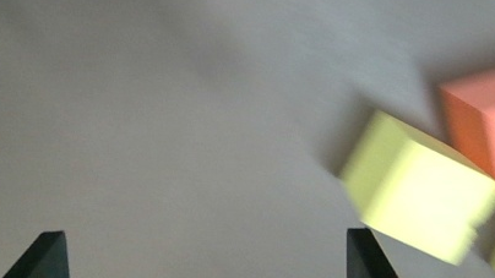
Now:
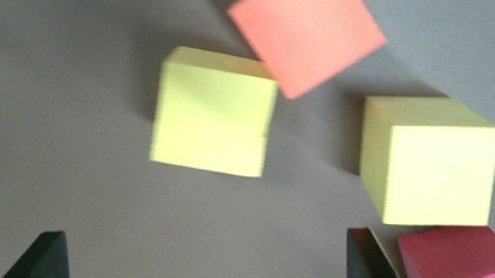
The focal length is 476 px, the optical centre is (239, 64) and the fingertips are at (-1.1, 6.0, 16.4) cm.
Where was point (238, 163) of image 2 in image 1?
[437, 244]
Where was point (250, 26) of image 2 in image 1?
out of view
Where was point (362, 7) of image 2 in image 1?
out of view
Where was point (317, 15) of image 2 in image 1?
out of view
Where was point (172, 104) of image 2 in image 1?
[400, 173]
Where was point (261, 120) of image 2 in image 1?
[474, 214]
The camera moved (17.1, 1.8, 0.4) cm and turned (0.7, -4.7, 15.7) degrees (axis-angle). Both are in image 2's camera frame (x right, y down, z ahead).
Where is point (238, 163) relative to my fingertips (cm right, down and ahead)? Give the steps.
Same point in image 1: (437, 244)
Lens distortion: small
With the camera's turn undone = (437, 244) rotated by (-0.7, 4.7, -15.7) degrees = (530, 190)
Parallax in x = 530 - 238 = 292 px
Pixels from centre = 530 - 239 = 291 px
Depth = (focal length * move right - pixels from centre * move ahead) / parallax = (476 * 17.1 - 291 * 0.4) / 292 = (8139.6 - 116.4) / 292 = 8023.2 / 292 = 27.5 cm
Right of the camera = (x - centre x) * depth / focal length = (238 - 239) * 27.5 / 476 = -0.1 cm
Down from the camera = (y - centre y) * depth / focal length = (163 - 64) * 27.5 / 476 = 5.7 cm
From the fingertips = (right, down, depth) - fingertips = (-0.1, 5.7, 27.5) - (-1.1, 6.0, 16.4) = (1.0, -0.3, 11.1) cm
Between the fingers? no
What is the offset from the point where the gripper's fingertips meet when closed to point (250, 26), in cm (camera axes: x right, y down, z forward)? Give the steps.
Same point in image 1: out of view, so can't triangulate
Depth ~ 25.5 cm
Right of the camera = (x - centre x) * depth / focal length = (250 - 239) * 25.5 / 476 = 0.6 cm
Down from the camera = (y - centre y) * depth / focal length = (26 - 64) * 25.5 / 476 = -2.0 cm
From the fingertips = (right, down, depth) - fingertips = (0.6, -2.0, 25.5) - (-1.1, 6.0, 16.4) = (1.7, -8.0, 9.1) cm
Between the fingers? no
